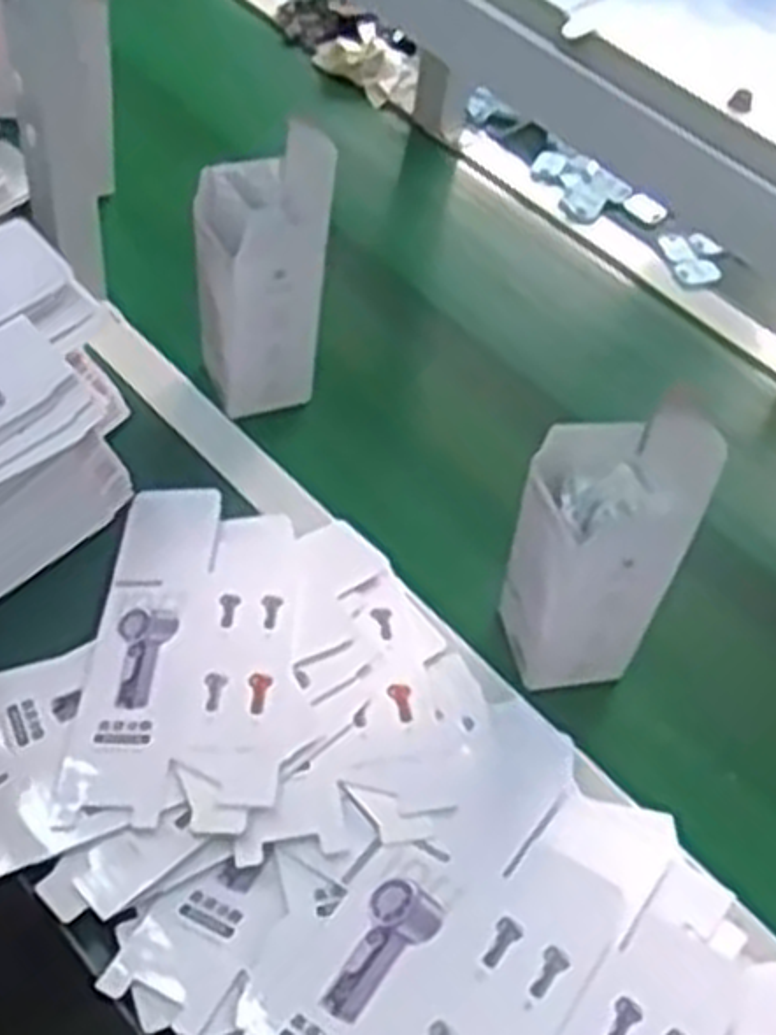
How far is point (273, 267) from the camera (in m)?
0.965
